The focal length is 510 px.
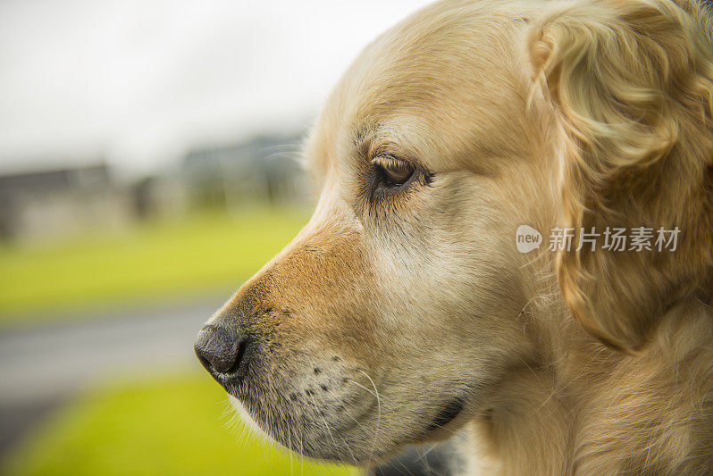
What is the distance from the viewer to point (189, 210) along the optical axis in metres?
26.8

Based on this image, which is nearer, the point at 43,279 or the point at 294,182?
the point at 294,182

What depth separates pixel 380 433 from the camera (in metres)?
1.44

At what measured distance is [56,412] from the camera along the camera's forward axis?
21.7 feet

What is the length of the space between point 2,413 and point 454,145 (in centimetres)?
778

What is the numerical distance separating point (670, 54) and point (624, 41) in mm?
108

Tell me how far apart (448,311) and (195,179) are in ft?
82.6

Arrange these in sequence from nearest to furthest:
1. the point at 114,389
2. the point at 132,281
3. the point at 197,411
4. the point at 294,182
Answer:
the point at 294,182 → the point at 197,411 → the point at 114,389 → the point at 132,281

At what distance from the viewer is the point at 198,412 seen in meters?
5.95

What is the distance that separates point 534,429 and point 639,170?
83 cm

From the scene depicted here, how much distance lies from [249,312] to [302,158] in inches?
31.9

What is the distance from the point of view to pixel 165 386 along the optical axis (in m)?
6.98

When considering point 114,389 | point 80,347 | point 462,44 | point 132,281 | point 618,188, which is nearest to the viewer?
point 618,188

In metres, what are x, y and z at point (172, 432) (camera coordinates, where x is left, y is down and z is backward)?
(1.95, 2.07, -5.45)

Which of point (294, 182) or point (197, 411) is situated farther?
point (197, 411)

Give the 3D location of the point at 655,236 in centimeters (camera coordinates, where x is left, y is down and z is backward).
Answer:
(-66, 0, -113)

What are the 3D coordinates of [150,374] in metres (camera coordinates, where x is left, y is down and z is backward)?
(3.12, 2.07, -7.77)

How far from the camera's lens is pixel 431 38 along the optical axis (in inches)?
56.4

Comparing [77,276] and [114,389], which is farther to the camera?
[77,276]

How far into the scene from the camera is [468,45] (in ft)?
4.59

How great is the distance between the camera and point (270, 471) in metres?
4.46

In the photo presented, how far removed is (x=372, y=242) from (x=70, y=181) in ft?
127

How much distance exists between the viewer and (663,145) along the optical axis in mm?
1103
